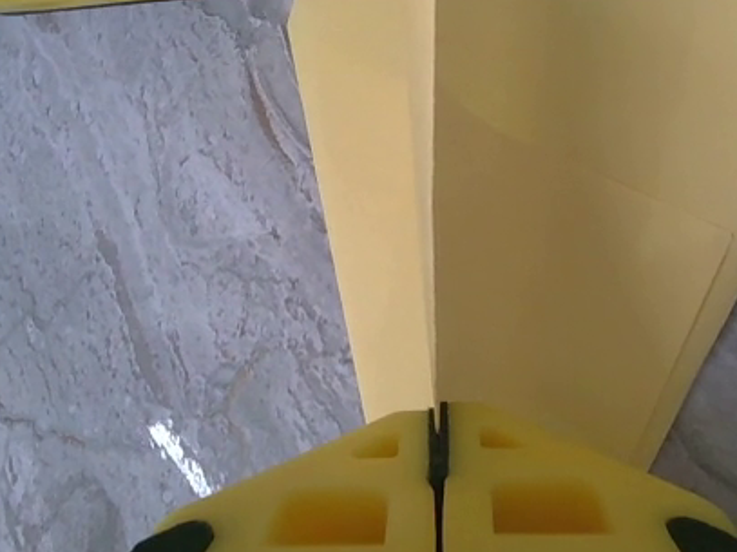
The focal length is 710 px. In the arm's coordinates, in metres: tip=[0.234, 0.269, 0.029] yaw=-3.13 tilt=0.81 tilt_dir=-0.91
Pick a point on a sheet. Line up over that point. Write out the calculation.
Sheet: at (627, 13)
Spot straight below the gripper: (497, 424)
Offset right in the picture ~ 0.025 m
Offset up in the picture ~ 0.059 m
Picture right, in the arm's axes = (cos(yaw), sin(yaw)) = (cos(-3.13), sin(-3.13)) = (-1.000, -0.012)
Picture up, in the arm's axes = (-sin(yaw), cos(yaw)) = (0.012, -1.000)
Move = offset right * picture right + offset up * picture up = 0.025 * (-1.000, -0.012) + 0.059 * (0.012, -1.000) = (-0.024, -0.059) m
Goal = tip + move = (0.234, 0.269) + (-0.024, -0.059) = (0.210, 0.210) m
Length of the move = sqrt((-0.024)**2 + (-0.059)**2) = 0.064 m
Already lined up (within 0.02 m)? 0.064 >= 0.02, so no
